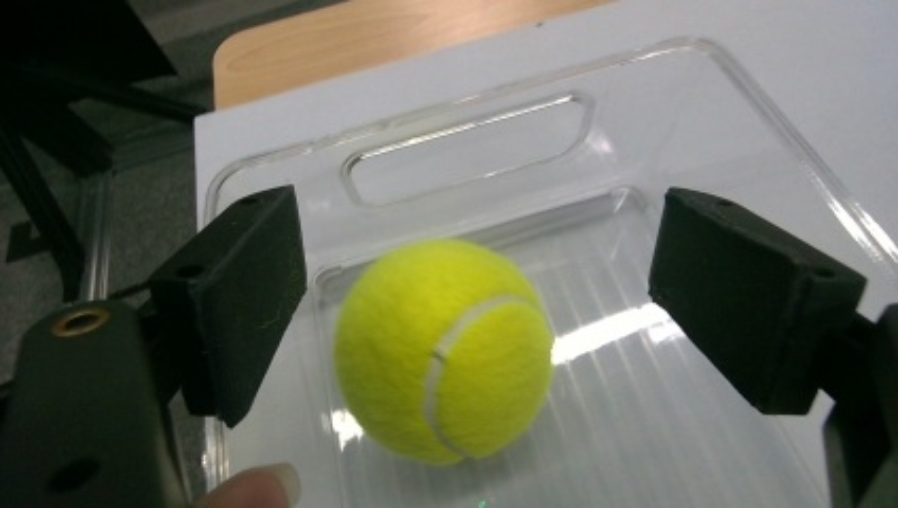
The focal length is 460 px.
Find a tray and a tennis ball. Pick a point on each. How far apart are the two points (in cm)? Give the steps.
Tray: pixel (532, 168), depth ≈ 21.3 cm
Tennis ball: pixel (443, 339), depth ≈ 11.1 cm
Gap across the image ≈ 7.3 cm
Depth gap = 21.3 − 11.1 = 10.2 cm
Distance = √(gap across the image² + depth gap²) = √(7.3² + 10.2²) = 12.5 cm
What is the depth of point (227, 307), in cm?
7.4
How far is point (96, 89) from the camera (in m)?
1.00
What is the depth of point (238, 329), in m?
0.08
